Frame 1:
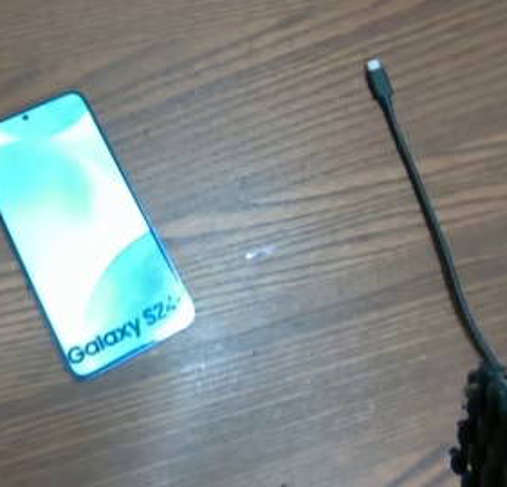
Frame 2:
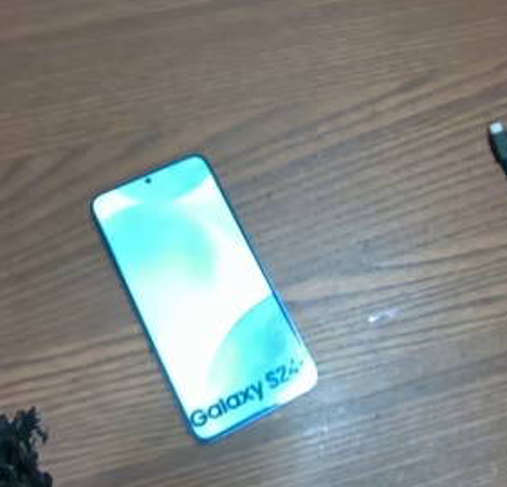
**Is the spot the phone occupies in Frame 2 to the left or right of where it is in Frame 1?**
Right.

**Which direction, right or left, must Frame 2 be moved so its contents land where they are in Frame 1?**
Left.

